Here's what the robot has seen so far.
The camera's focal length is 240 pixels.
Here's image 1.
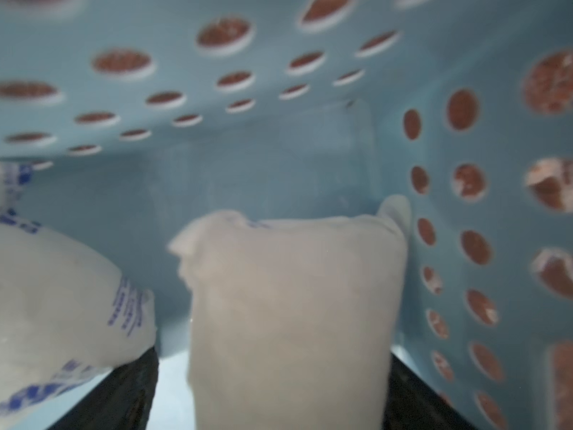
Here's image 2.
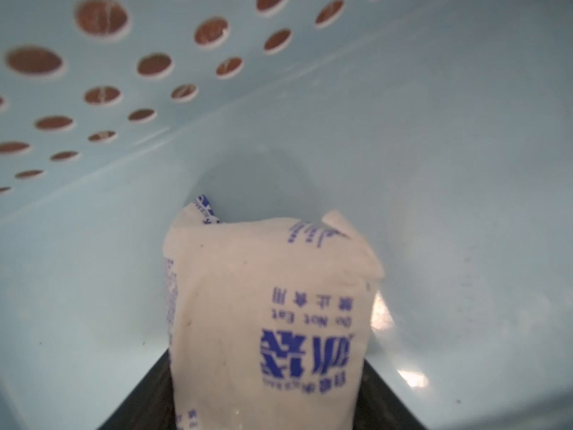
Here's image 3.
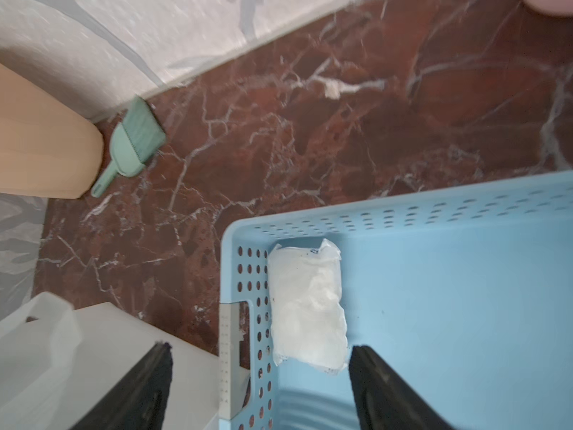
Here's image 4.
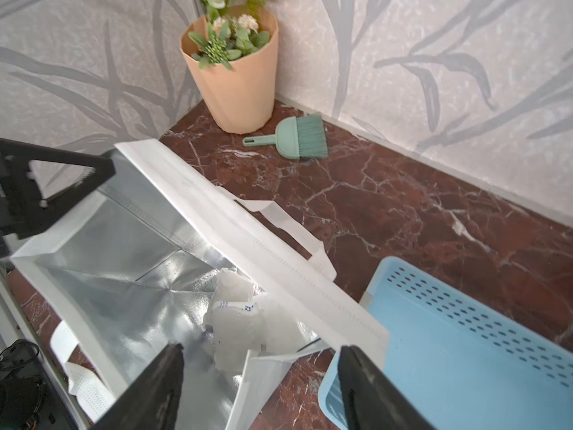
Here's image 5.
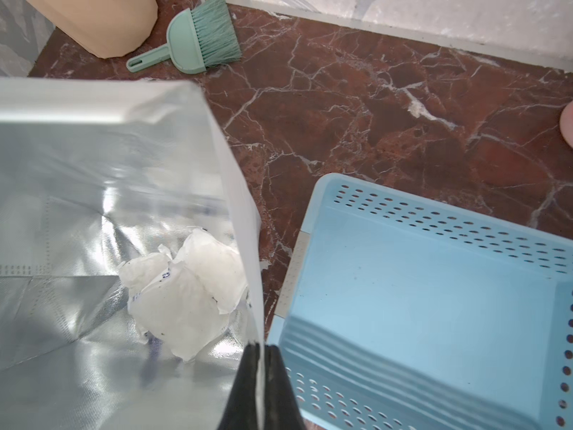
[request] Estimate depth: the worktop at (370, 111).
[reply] That's 36.5 centimeters.
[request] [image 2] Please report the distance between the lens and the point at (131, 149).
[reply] It's 9.0 centimeters away.
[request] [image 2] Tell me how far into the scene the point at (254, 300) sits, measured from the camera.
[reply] The depth is 6.4 centimeters.
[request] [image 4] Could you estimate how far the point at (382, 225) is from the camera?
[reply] About 48.0 centimeters.
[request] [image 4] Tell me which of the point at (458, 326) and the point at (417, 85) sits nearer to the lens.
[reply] Going with the point at (458, 326).
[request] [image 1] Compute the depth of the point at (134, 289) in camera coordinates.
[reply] About 8.4 centimeters from the camera.
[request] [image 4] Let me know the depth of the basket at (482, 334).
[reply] Depth: 37.7 centimeters.
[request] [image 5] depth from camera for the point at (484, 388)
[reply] The camera is 28.9 centimeters from the point at (484, 388).
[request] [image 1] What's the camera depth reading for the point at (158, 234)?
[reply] Approximately 8.8 centimeters.
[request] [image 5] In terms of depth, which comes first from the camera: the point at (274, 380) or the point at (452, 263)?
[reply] The point at (274, 380) is closer.
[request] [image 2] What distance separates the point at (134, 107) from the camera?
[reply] Somewhere near 7.0 centimeters.
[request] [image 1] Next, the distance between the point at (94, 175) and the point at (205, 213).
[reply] Close to 4.2 centimeters.
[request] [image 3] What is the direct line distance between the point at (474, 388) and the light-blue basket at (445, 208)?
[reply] approx 13.3 centimeters
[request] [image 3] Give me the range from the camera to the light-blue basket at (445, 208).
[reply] It's about 18.5 centimeters away.
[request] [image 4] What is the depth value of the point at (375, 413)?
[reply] 7.3 centimeters.
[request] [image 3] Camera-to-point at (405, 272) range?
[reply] I'd say 23.2 centimeters.
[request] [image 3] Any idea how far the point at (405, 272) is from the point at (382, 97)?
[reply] About 17.1 centimeters.
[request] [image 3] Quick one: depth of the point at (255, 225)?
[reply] Approximately 21.4 centimeters.
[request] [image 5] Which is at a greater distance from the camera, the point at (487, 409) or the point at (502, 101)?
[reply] My answer is the point at (502, 101).
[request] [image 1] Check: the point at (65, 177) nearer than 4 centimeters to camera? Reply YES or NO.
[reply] NO.
